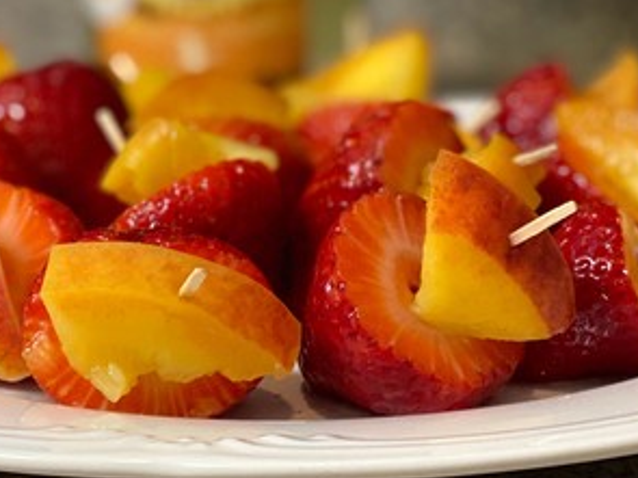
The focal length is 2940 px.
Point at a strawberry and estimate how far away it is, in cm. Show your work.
Pixel: (148, 386)
Endpoints: (33, 375), (264, 282)
Apparent size = sqrt((264 - 33)^2 + (375 - 282)^2) = 249 px
Physical size ≈ 4.1 cm
Distance from the camera = focal length * physical size / apparent size = 2940 * 4.1 / 249 = 48.4 cm
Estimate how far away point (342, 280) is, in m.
0.49
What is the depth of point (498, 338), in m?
0.49
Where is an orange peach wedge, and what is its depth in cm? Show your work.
Pixel: (163, 316)
Endpoints: (40, 293), (299, 340)
Apparent size = sqrt((299 - 40)^2 + (340 - 293)^2) = 263 px
Physical size ≈ 4.3 cm
Distance from the camera = focal length * physical size / apparent size = 2940 * 4.3 / 263 = 48.1 cm
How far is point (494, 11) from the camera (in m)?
0.90
